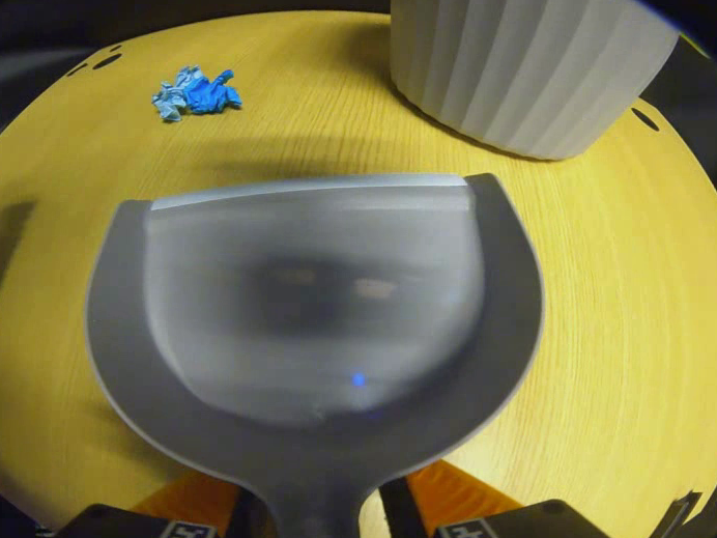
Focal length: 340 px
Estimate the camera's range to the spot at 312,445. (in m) 0.12 metres
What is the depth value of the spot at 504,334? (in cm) 14 centimetres
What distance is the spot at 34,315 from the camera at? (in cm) 16 centimetres
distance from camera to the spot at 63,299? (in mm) 166 millimetres
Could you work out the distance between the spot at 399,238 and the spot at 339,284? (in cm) 4 centimetres
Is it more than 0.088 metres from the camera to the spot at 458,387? Yes
